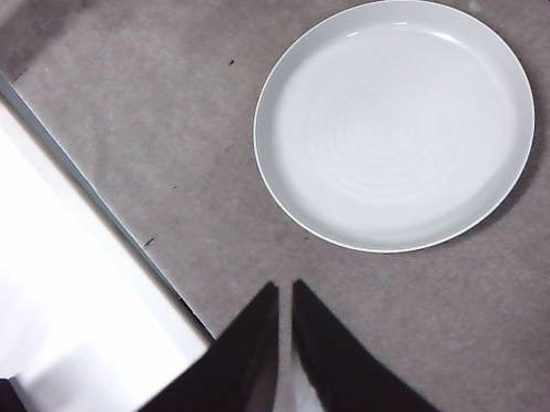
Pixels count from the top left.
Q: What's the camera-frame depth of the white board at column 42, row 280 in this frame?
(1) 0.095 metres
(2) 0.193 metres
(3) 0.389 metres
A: 3
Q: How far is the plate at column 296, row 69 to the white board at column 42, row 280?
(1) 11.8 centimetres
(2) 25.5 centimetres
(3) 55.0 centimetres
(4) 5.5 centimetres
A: 2
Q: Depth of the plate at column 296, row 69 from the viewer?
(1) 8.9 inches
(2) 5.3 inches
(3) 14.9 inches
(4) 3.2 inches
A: 3
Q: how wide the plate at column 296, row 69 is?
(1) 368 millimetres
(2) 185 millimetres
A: 2
